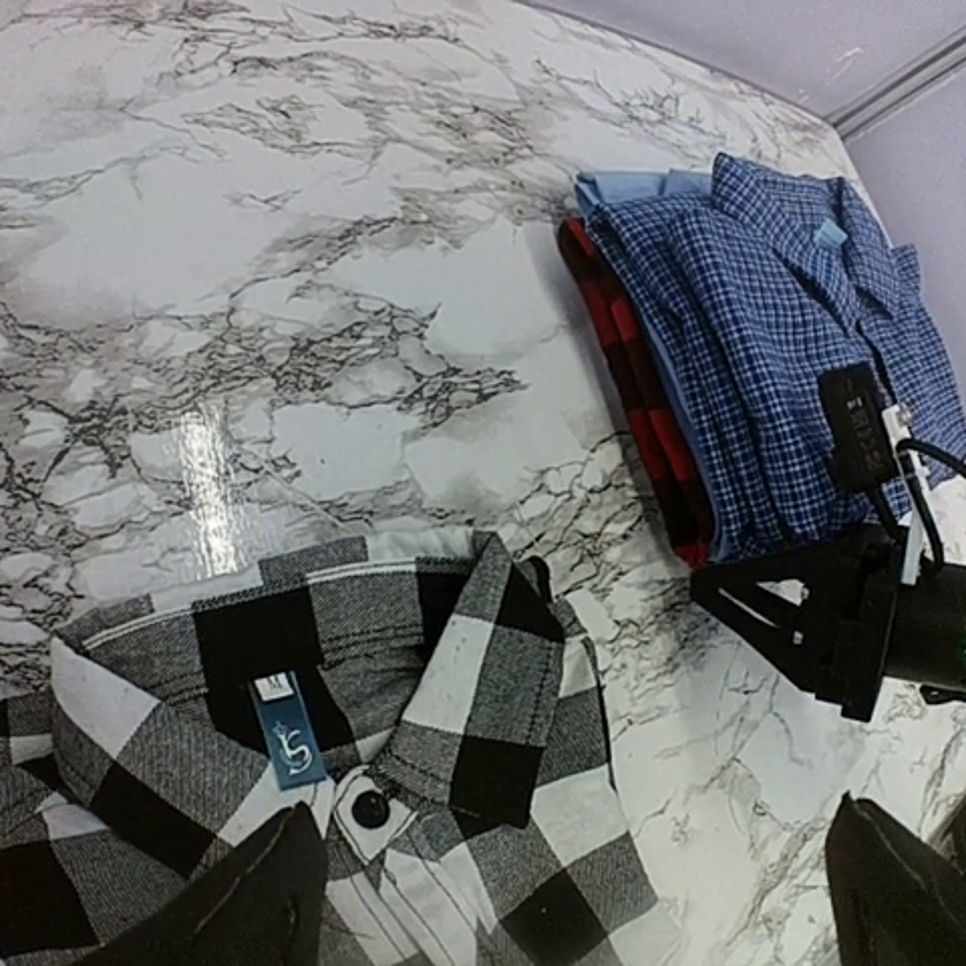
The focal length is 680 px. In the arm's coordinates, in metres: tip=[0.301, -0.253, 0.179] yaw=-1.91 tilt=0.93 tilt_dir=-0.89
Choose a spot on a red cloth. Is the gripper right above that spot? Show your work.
Red cloth: pixel (667, 457)
Where the gripper would land: (345, 774)
Error right in the picture: about 0.164 m
Error up in the picture: about 0.149 m
Picture right, in the arm's axes = (cos(yaw), sin(yaw)) = (cos(-1.91), sin(-1.91)) = (-0.333, -0.943)
Picture up, in the arm's axes = (-sin(yaw), cos(yaw)) = (0.943, -0.333)
Move = error right * picture right + error up * picture up = 0.164 * (-0.333, -0.943) + 0.149 * (0.943, -0.333) = (0.086, -0.204) m
Goal = tip + move = (0.301, -0.253) + (0.086, -0.204) = (0.387, -0.457) m
Length of the move = sqrt(0.086^2 + (-0.204)^2) = 0.221 m
Lined up (within 0.02 m)? 0.221 >= 0.02, so no
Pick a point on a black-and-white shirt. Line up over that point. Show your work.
Black-and-white shirt: pixel (465, 806)
Where the gripper would land: (345, 774)
Error right in the picture: about 0.041 m
Error up in the picture: about -0.010 m
Picture right, in the arm's axes = (cos(yaw), sin(yaw)) = (cos(-1.91), sin(-1.91)) = (-0.333, -0.943)
Picture up, in the arm's axes = (-sin(yaw), cos(yaw)) = (0.943, -0.333)
Move = error right * picture right + error up * picture up = 0.041 * (-0.333, -0.943) + (-0.010) * (0.943, -0.333) = (-0.023, -0.035) m
Goal = tip + move = (0.301, -0.253) + (-0.023, -0.035) = (0.278, -0.288) m
Length of the move = sqrt((-0.023)^2 + (-0.035)^2) = 0.042 m
Lined up before moving (within 0.02 m)? 0.042 >= 0.02, so no
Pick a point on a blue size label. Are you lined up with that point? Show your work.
Blue size label: pixel (278, 699)
Where the gripper would land: (345, 774)
Error right in the picture: about -0.022 m
Error up in the picture: about 0.023 m
Picture right, in the arm's axes = (cos(yaw), sin(yaw)) = (cos(-1.91), sin(-1.91)) = (-0.333, -0.943)
Picture up, in the arm's axes = (-sin(yaw), cos(yaw)) = (0.943, -0.333)
Move = error right * picture right + error up * picture up = -0.022 * (-0.333, -0.943) + 0.023 * (0.943, -0.333) = (0.029, 0.013) m
Goal = tip + move = (0.301, -0.253) + (0.029, 0.013) = (0.330, -0.240) m
Length of the move = sqrt(0.029^2 + 0.013^2) = 0.032 m
Lined up (within 0.02 m)? 0.032 >= 0.02, so no
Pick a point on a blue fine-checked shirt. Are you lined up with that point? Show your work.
Blue fine-checked shirt: pixel (765, 282)
Where the gripper would land: (345, 774)
Error right in the picture: about 0.171 m
Error up in the picture: about 0.219 m
Picture right, in the arm's axes = (cos(yaw), sin(yaw)) = (cos(-1.91), sin(-1.91)) = (-0.333, -0.943)
Picture up, in the arm's axes = (-sin(yaw), cos(yaw)) = (0.943, -0.333)
Move = error right * picture right + error up * picture up = 0.171 * (-0.333, -0.943) + 0.219 * (0.943, -0.333) = (0.150, -0.234) m
Goal = tip + move = (0.301, -0.253) + (0.150, -0.234) = (0.451, -0.487) m
Length of the move = sqrt(0.150^2 + (-0.234)^2) = 0.278 m
Lined up (within 0.02 m)? 0.278 >= 0.02, so no
